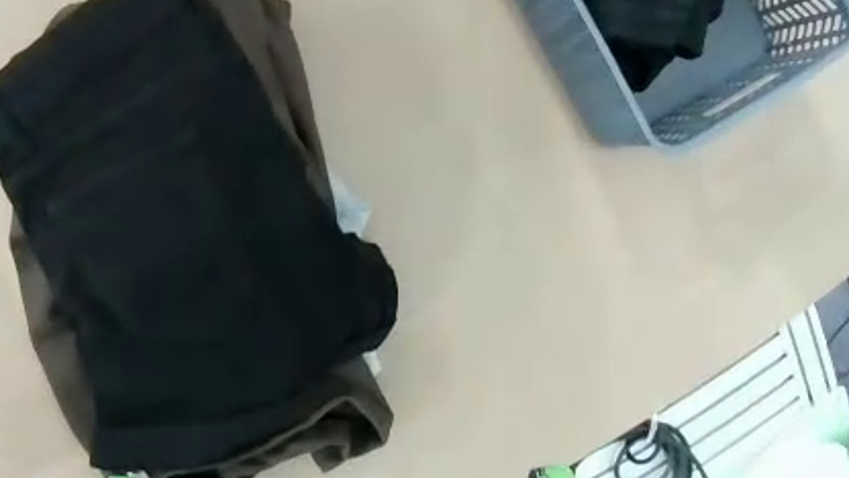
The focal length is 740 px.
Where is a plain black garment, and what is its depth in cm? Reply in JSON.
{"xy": [182, 223], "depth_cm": 47.4}
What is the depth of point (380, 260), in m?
0.516
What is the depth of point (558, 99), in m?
0.567
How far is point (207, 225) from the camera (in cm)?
47.2
